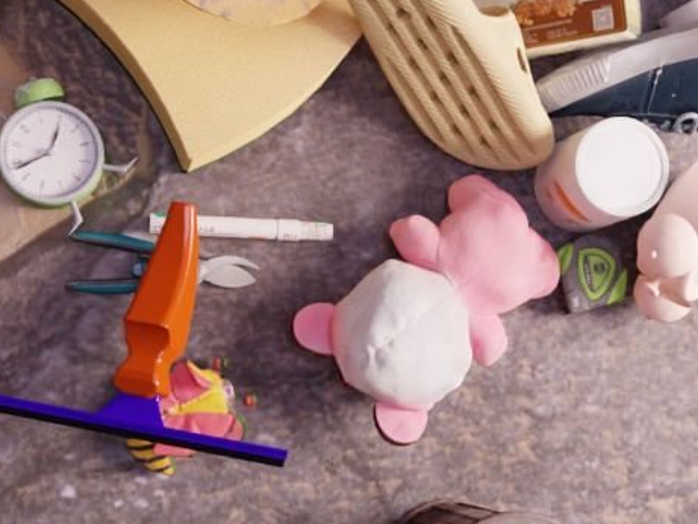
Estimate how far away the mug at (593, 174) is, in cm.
114.4
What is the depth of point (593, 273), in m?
1.158
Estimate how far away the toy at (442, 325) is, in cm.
111.7
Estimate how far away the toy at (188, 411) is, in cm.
108.6
